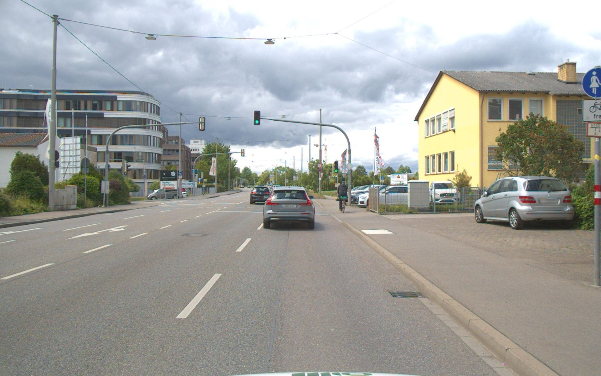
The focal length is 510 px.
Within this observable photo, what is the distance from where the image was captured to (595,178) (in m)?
14.9

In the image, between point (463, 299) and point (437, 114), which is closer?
point (463, 299)

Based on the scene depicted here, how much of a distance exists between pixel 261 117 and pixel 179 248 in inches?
956

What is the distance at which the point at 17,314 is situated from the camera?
20.0ft

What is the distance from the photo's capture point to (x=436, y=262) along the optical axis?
31.8ft

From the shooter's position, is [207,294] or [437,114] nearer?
[207,294]

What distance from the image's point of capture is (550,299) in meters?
6.48

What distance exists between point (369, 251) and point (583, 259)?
463 centimetres

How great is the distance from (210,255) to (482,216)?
10.9 m

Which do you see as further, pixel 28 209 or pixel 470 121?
pixel 470 121

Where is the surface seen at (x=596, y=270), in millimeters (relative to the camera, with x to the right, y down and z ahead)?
(4893, 1371, 8494)

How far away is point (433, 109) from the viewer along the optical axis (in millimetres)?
46272

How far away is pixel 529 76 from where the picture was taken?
140 feet

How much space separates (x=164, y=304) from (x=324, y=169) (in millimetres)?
66688

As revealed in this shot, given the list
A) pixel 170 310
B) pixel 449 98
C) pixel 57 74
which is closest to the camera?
pixel 170 310

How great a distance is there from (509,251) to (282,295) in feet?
20.1

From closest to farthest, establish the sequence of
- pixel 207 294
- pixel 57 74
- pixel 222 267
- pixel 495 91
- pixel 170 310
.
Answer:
pixel 170 310, pixel 207 294, pixel 222 267, pixel 57 74, pixel 495 91

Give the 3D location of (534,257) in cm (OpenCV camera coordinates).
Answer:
(456, 138, 1005)

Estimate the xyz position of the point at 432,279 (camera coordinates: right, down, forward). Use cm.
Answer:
(203, 144, 809)

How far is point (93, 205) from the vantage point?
33965mm

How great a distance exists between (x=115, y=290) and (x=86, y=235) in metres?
9.77

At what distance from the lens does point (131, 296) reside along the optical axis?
722cm

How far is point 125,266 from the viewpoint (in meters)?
9.77
